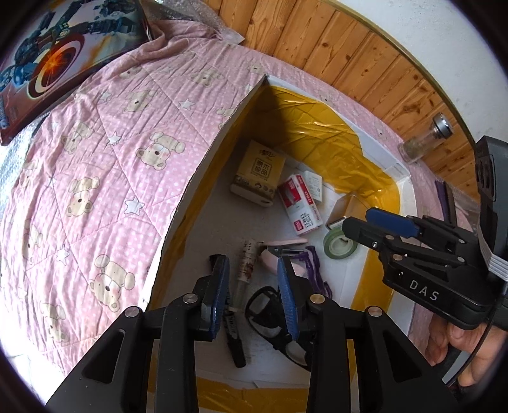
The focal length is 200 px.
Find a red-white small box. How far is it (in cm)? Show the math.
Position in the image: (302, 211)
Edges: (287, 179), (311, 229)
Size in the image = √((311 − 287)² + (229 − 179)²) = 55 px
True size ≈ 7.0 cm
Distance from the camera = focal length × true size ÷ size in the image = 200 × 7.0 ÷ 55 = 25.5 cm
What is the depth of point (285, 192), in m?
0.249
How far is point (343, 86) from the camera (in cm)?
41.3
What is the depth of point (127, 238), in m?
0.193
